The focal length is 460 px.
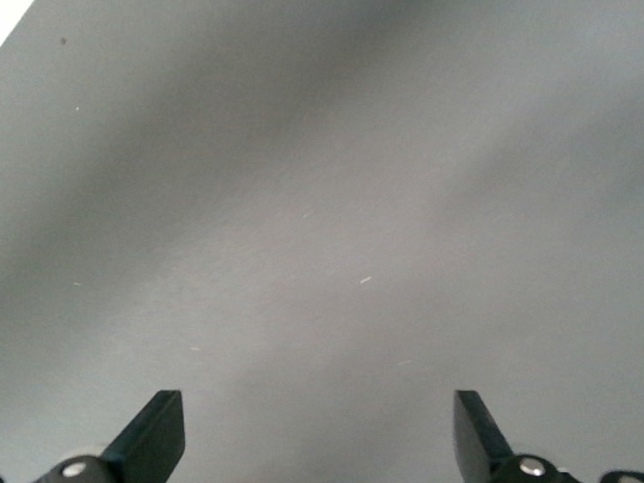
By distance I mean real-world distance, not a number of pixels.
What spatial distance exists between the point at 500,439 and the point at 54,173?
0.363 m

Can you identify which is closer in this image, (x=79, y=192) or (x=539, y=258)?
(x=539, y=258)

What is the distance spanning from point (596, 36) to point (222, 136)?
0.257 meters

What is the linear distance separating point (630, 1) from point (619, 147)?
89 mm

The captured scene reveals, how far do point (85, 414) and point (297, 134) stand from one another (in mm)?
293

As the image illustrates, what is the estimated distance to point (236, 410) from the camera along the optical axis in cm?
37.0

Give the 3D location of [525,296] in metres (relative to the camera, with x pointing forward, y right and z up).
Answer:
(0.321, 0.144, -0.039)

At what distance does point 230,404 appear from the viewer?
1.213 ft

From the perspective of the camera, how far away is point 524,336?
1.070 feet

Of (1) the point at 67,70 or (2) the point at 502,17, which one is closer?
(2) the point at 502,17

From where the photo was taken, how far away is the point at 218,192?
341 mm

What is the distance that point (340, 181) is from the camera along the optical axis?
1.069ft

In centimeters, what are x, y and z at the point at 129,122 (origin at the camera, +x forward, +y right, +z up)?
(34.1, -14.0, 8.7)

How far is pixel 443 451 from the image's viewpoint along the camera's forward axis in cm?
35.0

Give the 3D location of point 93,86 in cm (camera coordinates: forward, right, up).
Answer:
(34.1, -16.6, 11.3)

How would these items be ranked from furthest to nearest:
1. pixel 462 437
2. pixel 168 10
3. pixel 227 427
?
1. pixel 227 427
2. pixel 168 10
3. pixel 462 437

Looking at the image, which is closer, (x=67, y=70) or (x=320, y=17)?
(x=320, y=17)

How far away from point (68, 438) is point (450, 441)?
12.55 inches

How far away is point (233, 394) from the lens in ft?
1.206

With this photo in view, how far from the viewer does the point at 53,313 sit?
379 millimetres

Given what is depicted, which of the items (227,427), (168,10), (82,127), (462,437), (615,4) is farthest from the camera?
(227,427)

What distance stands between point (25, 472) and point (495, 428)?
0.450m

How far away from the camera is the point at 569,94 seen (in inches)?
11.58
